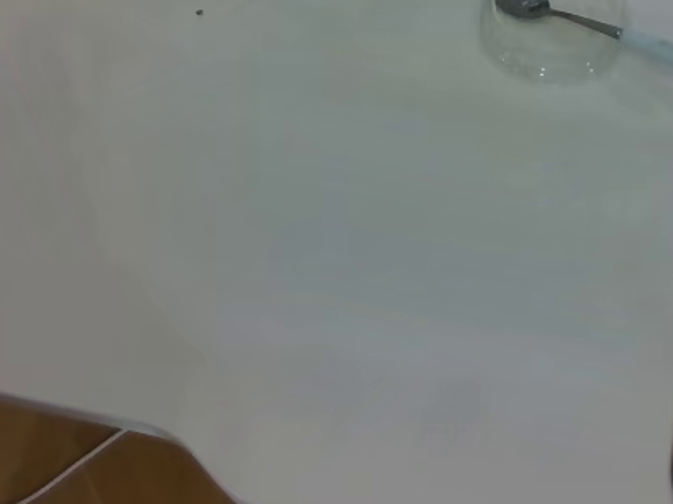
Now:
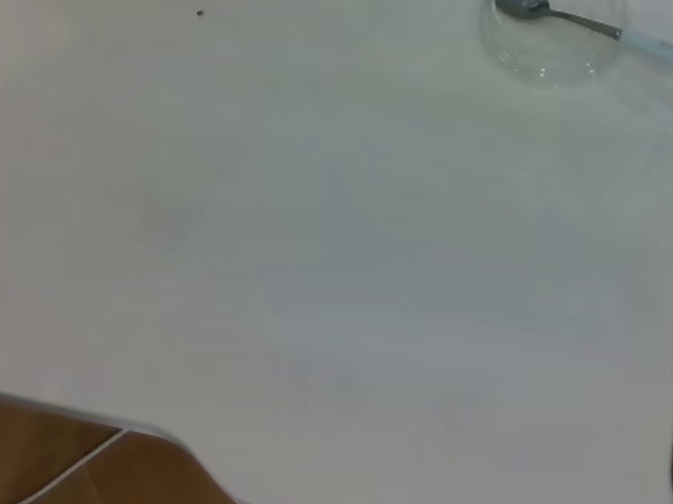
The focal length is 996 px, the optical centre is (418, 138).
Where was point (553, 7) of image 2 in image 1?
[554, 6]
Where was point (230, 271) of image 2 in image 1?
[230, 271]
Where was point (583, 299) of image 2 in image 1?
[583, 299]
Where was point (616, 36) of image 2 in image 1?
[617, 36]
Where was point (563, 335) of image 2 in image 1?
[563, 335]
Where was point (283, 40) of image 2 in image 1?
[283, 39]
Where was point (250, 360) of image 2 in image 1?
[249, 359]
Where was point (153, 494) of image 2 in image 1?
[153, 494]
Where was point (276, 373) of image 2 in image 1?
[275, 373]
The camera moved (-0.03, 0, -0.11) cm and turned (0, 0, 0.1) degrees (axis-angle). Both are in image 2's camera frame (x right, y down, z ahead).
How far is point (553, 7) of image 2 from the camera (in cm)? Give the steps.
In image 1: (554, 6)
Lens distortion: small
Corrected for the turn = (554, 6) rotated by (0, 0, -0.1) degrees = (554, 6)
Disparity in x = 554 - 553 = 1 px, too small to triangulate
Depth by eye ≈ 58.7 cm
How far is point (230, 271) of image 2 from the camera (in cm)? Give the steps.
In image 1: (230, 271)
Lens distortion: small
Corrected for the turn = (230, 271) rotated by (0, 0, -0.1) degrees = (230, 271)
Disparity in x = 230 - 230 = 0 px, too small to triangulate
Depth by eye ≈ 51.0 cm
